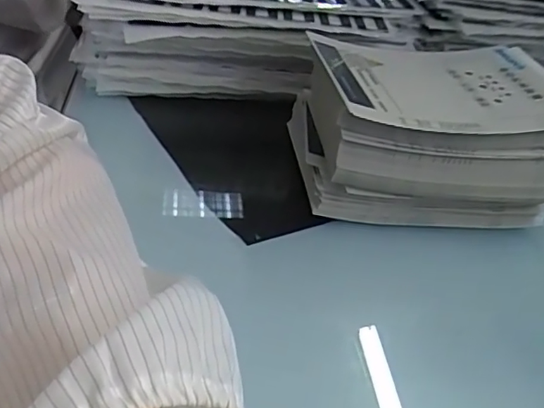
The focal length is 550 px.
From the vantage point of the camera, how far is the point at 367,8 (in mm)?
497

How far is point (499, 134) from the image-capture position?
37.3 centimetres

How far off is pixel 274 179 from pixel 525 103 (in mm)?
244

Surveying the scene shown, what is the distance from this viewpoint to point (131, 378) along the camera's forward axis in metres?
0.20

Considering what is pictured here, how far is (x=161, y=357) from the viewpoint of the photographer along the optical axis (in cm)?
21.0

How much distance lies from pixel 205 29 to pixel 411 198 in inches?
8.76

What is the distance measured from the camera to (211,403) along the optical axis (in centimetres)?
21.7

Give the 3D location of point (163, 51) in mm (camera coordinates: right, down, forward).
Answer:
(-96, -136, 486)

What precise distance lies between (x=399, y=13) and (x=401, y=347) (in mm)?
449

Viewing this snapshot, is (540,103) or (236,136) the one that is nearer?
(540,103)

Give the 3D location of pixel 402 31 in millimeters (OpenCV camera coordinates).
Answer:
(122, -162, 523)

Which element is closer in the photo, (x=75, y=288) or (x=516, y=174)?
(x=75, y=288)

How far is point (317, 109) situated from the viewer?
1.585 feet

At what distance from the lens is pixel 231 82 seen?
0.52m

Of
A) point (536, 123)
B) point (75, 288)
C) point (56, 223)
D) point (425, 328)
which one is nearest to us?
point (75, 288)

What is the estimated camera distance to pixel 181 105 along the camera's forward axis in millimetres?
531

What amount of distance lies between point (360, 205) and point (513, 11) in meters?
0.27

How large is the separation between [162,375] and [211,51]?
1.134 ft

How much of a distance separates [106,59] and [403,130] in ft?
0.94

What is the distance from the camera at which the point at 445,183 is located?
0.39 m

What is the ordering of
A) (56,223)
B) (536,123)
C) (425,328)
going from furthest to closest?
(425,328), (536,123), (56,223)

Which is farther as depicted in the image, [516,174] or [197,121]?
[197,121]

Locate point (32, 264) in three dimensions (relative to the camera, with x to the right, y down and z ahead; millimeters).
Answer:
(-112, 28, 252)
